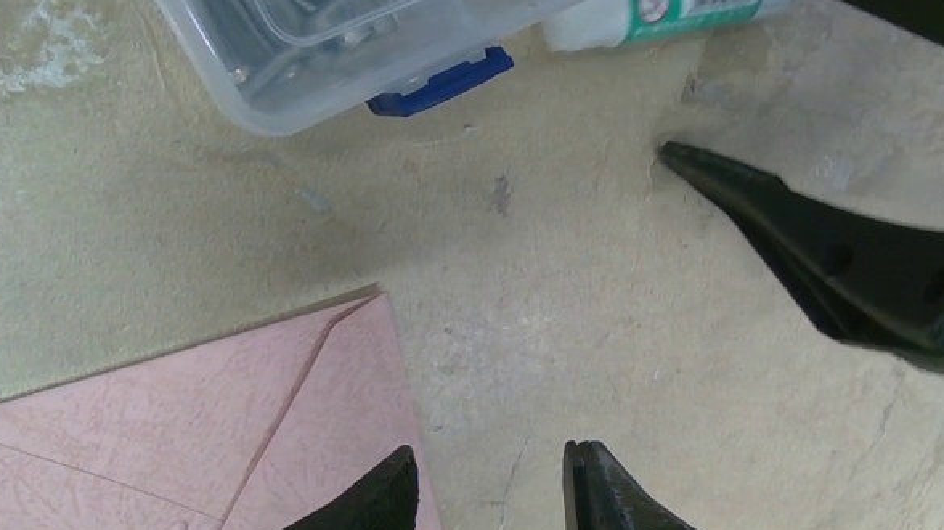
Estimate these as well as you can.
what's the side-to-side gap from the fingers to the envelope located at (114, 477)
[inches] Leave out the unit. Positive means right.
-3.9
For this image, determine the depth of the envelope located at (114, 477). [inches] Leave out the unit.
6.8
